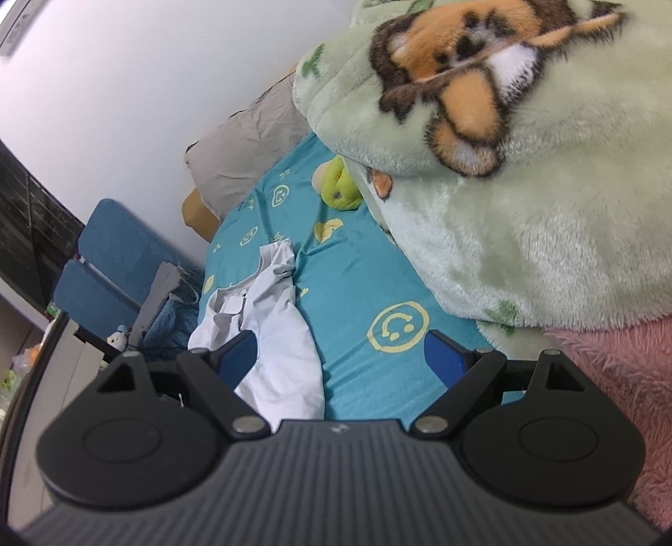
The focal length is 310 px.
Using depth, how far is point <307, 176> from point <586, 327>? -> 82.1 centimeters
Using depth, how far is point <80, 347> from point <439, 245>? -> 103.7 centimeters
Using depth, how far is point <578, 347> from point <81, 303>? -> 196.2 centimeters
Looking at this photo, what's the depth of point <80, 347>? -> I'd estimate 68.7 centimeters.
